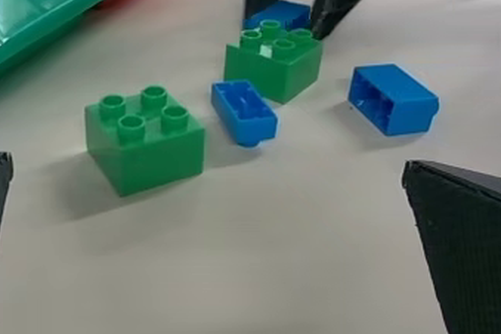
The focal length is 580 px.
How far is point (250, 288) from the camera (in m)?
0.156
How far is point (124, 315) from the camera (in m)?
0.148
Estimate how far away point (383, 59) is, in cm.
28.1
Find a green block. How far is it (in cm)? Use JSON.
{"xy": [144, 138], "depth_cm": 19.1}
